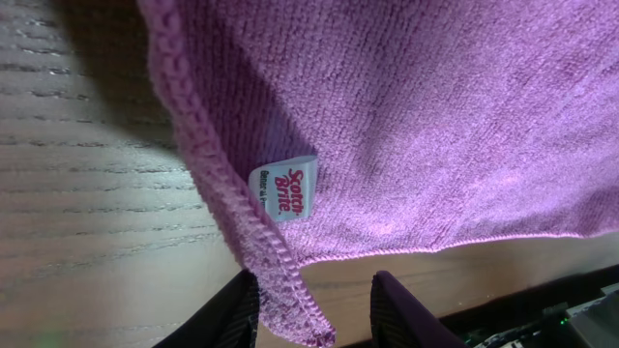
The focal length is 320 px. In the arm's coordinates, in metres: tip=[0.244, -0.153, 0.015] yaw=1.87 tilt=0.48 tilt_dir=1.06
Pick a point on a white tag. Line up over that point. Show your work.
White tag: at (282, 182)
Spot straight below the gripper: (286, 224)
Error right in the picture ≈ 0.000 m
Error up in the picture ≈ 0.022 m
Picture right, in the arm's axes = (cos(yaw), sin(yaw)) = (cos(1.87), sin(1.87)) = (-0.295, 0.956)
Picture up, in the arm's axes = (-sin(yaw), cos(yaw)) = (-0.956, -0.295)
Move = error right × picture right + error up × picture up = 0.000 × (-0.295, 0.956) + 0.022 × (-0.956, -0.295) = (-0.021, -0.006) m
Target = tip + move = (0.244, -0.153) + (-0.021, -0.006) = (0.223, -0.159) m
Distance to move = √((-0.021)² + (-0.006)²) = 0.022 m
Already lined up (within 0.02 m)? 0.022 ≥ 0.02, so no
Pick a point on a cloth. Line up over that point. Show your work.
Cloth: at (446, 97)
Spot straight below the gripper: (286, 224)
Error right in the picture ≈ 0.053 m
Error up in the picture ≈ 0.040 m
Picture right, in the arm's axes = (cos(yaw), sin(yaw)) = (cos(1.87), sin(1.87)) = (-0.295, 0.956)
Picture up, in the arm's axes = (-sin(yaw), cos(yaw)) = (-0.956, -0.295)
Move = error right × picture right + error up × picture up = 0.053 × (-0.295, 0.956) + 0.040 × (-0.956, -0.295) = (-0.054, 0.039) m
Target = tip + move = (0.244, -0.153) + (-0.054, 0.039) = (0.190, -0.114) m
Distance to move = √((-0.054)² + 0.039²) = 0.067 m
Already lined up (within 0.02 m)? 0.067 ≥ 0.02, so no
